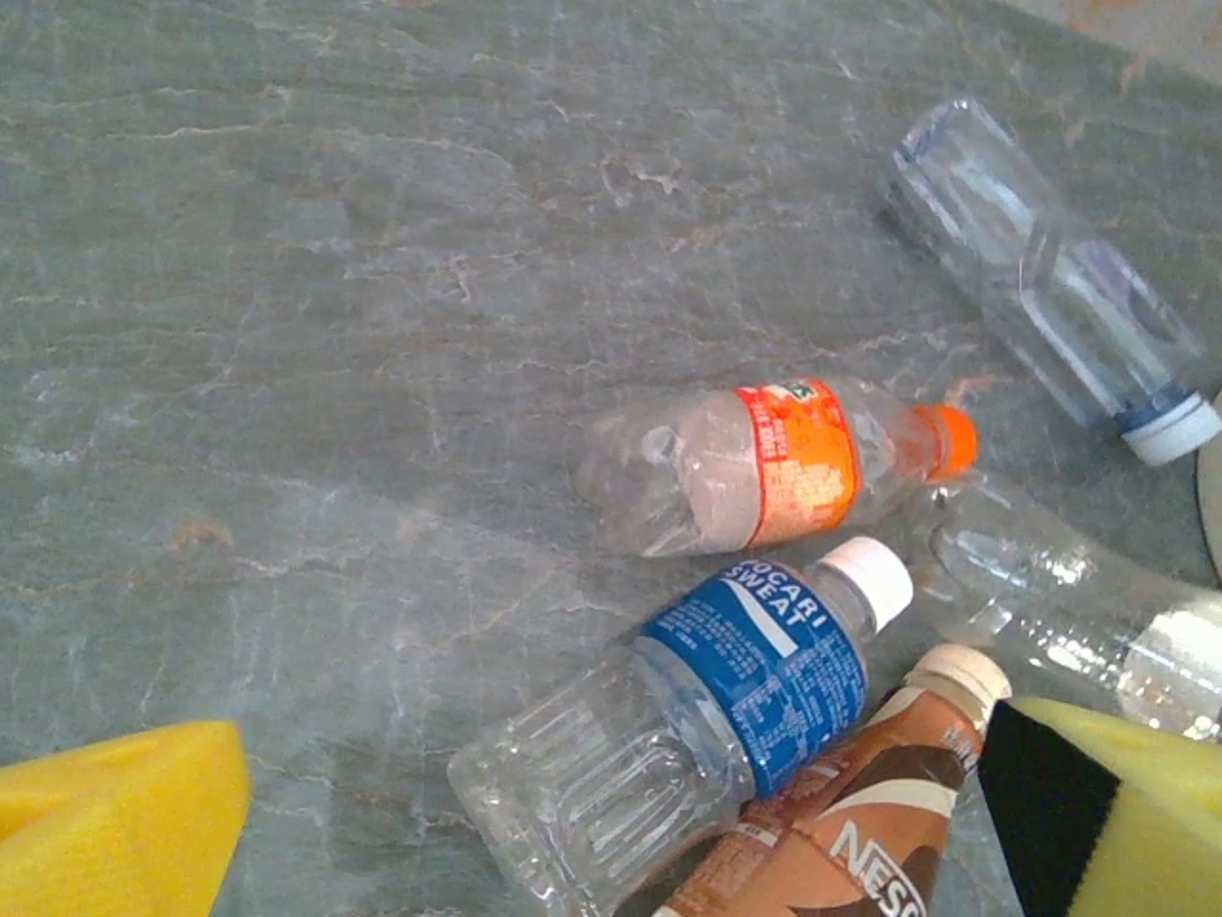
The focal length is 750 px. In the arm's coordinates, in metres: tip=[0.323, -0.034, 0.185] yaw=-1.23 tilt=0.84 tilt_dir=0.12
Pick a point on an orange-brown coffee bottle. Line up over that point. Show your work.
Orange-brown coffee bottle: at (846, 845)
Going straight down, the gripper lands at: (502, 745)
Error right in the image ≈ 0.096 m
Error up in the image ≈ -0.028 m
Image right, in the arm's axes = (cos(yaw), sin(yaw)) = (cos(-1.23), sin(-1.23)) = (0.334, -0.942)
Image up, in the arm's axes = (-sin(yaw), cos(yaw)) = (0.942, 0.334)
Move = error right · image right + error up · image up = 0.096 · (0.334, -0.942) + (-0.028) · (0.942, 0.334) = (0.006, -0.100) m
Target = tip + move = (0.323, -0.034) + (0.006, -0.100) = (0.329, -0.134) m
Length of the move = √(0.006² + (-0.100)²) = 0.100 m
Lined up to begin with (within 0.02 m)? 0.100 ≥ 0.02, so no
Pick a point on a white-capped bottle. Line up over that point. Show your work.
White-capped bottle: at (697, 717)
Going straight down, the gripper lands at: (502, 745)
Error right in the image ≈ 0.051 m
Error up in the image ≈ 0.007 m
Image right, in the arm's axes = (cos(yaw), sin(yaw)) = (cos(-1.23), sin(-1.23)) = (0.334, -0.942)
Image up, in the arm's axes = (-sin(yaw), cos(yaw)) = (0.942, 0.334)
Move = error right · image right + error up · image up = 0.051 · (0.334, -0.942) + 0.007 · (0.942, 0.334) = (0.024, -0.046) m
Target = tip + move = (0.323, -0.034) + (0.024, -0.046) = (0.347, -0.080) m
Length of the move = √(0.024² + (-0.046)²) = 0.052 m
Lined up to begin with (within 0.02 m)? 0.052 ≥ 0.02, so no
